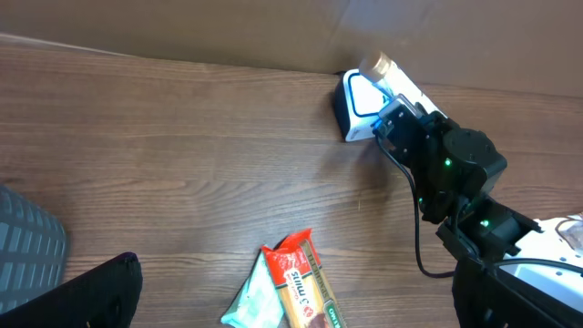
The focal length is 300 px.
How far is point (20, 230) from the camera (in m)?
0.316
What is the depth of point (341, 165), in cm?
59.2
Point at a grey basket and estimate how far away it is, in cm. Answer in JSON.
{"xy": [33, 236], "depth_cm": 34.2}
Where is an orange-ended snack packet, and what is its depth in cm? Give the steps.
Pixel: (304, 291)
Edge pixels: (279, 295), (325, 278)
Size in pixels = sqrt((325 - 279)**2 + (295 - 278)**2) = 49 px
True size ~ 8.0 cm
Distance = focal length * true size / size in pixels = 300 * 8.0 / 49 = 49.0 cm
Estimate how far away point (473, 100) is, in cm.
73.0
